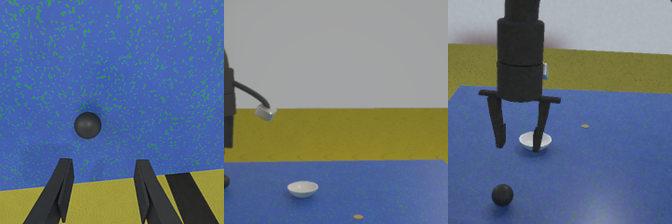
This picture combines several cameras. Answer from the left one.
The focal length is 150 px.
**Find the distance between the ball at (87, 125) and the camera. I need it in mm. Tell me briefly.**
Looks like 199 mm.

**What's the camera's distance to pixel (80, 66)? I need it in mm. Tell me briefly.**
Looks like 199 mm.

**How far is pixel (121, 79) from me, looking through this camera? I need it in mm. Tell me briefly.**
It's roughly 208 mm from the lens.

